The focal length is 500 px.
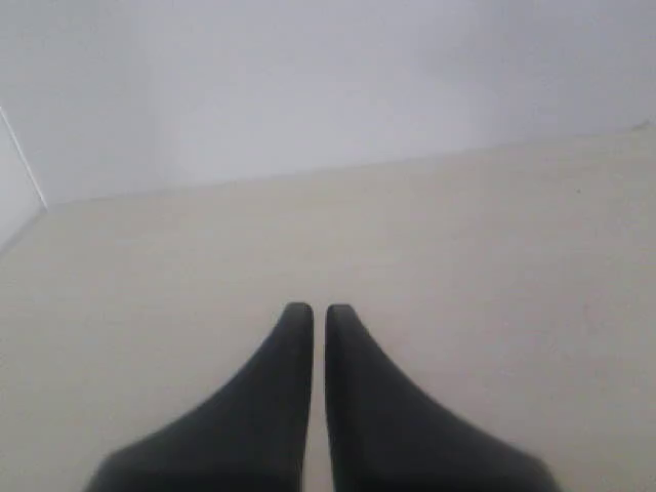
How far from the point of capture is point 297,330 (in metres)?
0.100

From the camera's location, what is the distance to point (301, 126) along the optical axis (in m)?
0.648

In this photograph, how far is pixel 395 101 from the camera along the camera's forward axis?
2.074 ft

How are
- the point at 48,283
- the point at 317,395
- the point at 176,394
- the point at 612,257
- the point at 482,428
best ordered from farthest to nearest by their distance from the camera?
the point at 48,283 → the point at 612,257 → the point at 176,394 → the point at 482,428 → the point at 317,395

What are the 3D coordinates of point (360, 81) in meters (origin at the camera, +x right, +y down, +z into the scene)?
(0.042, -0.173, 0.616)

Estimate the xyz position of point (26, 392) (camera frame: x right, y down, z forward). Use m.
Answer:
(-0.239, 0.134, 0.405)

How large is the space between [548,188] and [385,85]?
224 millimetres

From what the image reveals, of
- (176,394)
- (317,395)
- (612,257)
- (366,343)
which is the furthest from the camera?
(612,257)

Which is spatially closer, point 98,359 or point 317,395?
point 317,395

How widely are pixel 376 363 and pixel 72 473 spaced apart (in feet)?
1.094

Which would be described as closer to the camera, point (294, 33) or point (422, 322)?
point (422, 322)

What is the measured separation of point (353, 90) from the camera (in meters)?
0.623

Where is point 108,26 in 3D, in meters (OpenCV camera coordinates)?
(-0.246, -0.222, 0.575)

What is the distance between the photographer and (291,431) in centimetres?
6.7

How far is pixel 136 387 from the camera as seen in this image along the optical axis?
1.285 ft

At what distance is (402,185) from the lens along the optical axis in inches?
24.46

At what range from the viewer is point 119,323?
0.464 metres

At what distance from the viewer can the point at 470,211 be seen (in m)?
0.544

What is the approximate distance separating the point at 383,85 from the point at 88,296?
40.8cm

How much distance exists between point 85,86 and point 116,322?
1.021 feet

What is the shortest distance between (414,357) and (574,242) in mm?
207

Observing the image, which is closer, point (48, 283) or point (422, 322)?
point (422, 322)

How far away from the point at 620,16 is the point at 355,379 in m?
0.651
